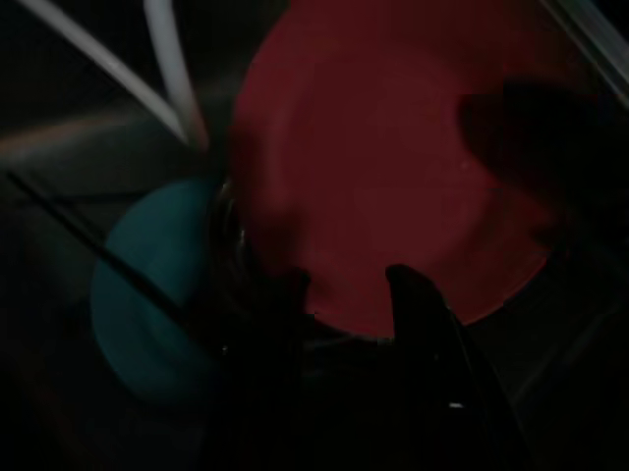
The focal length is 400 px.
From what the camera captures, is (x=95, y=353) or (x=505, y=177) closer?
(x=505, y=177)

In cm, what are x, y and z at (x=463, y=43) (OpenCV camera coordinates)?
(6.8, -9.0, 19.0)

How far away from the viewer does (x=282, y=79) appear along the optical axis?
0.22m

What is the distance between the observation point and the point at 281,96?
224 mm

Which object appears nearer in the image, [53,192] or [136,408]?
[136,408]

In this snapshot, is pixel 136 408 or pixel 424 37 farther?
pixel 136 408

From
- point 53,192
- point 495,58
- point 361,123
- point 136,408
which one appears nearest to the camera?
point 495,58

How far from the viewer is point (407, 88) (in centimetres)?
20.9

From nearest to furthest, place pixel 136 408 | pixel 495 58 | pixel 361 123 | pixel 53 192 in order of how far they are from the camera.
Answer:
pixel 495 58
pixel 361 123
pixel 136 408
pixel 53 192

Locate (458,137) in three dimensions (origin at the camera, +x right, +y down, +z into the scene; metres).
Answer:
(0.071, -0.049, 0.206)

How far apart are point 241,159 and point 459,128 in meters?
0.12

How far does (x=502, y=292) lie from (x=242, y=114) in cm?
16.2

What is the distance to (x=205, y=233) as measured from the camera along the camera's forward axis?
315mm

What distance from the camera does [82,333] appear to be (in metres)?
0.29

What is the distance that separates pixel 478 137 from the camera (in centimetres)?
20.2

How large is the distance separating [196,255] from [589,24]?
1.245 ft

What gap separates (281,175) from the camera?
0.23m

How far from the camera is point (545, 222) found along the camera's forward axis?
0.18m

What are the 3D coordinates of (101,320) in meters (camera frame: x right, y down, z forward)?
(-0.159, 0.064, 0.290)

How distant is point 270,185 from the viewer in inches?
9.08

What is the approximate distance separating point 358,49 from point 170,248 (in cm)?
20.6

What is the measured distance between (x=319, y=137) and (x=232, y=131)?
0.05 metres

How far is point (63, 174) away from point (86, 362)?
0.493 feet
